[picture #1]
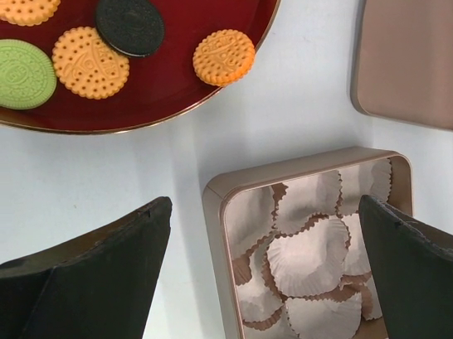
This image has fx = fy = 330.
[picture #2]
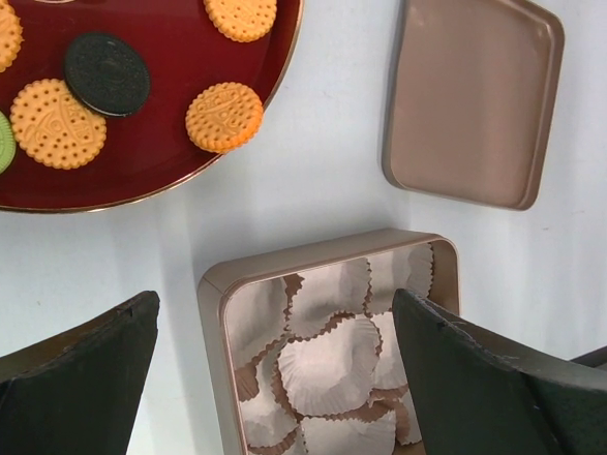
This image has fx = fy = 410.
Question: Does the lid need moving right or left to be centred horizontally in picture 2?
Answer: left

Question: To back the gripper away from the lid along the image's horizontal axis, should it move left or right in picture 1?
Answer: left

